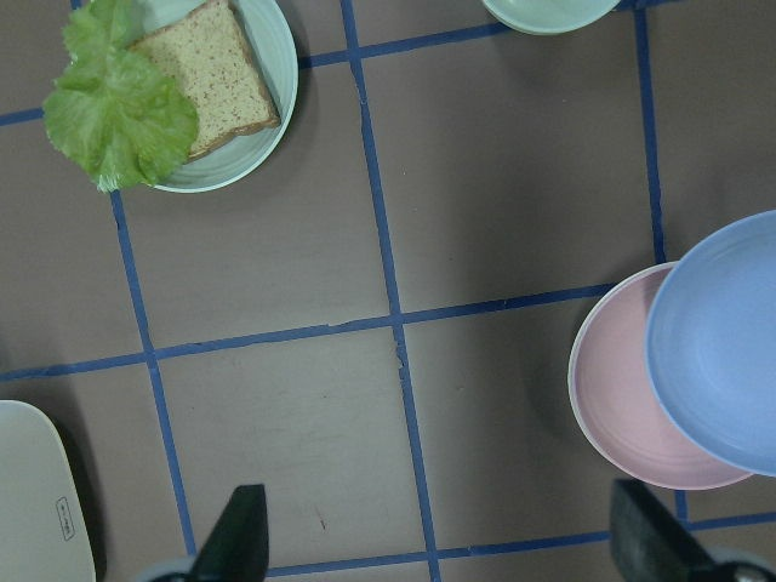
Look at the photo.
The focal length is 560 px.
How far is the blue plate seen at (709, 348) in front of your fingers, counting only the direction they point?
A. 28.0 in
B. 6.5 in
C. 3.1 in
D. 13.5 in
D
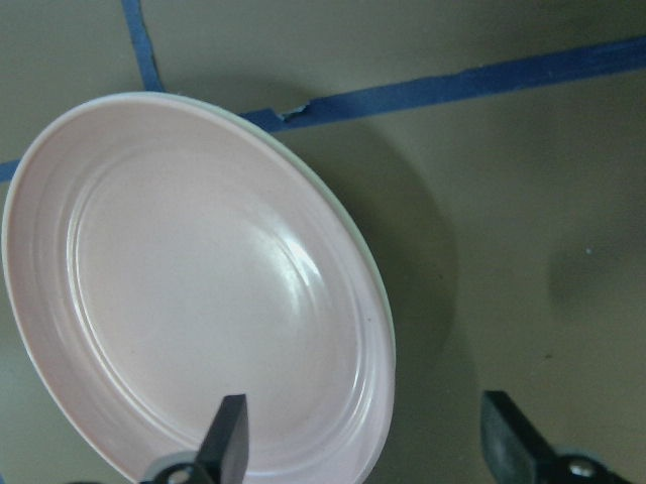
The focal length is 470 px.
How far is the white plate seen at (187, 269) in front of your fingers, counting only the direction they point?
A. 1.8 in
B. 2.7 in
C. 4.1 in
B
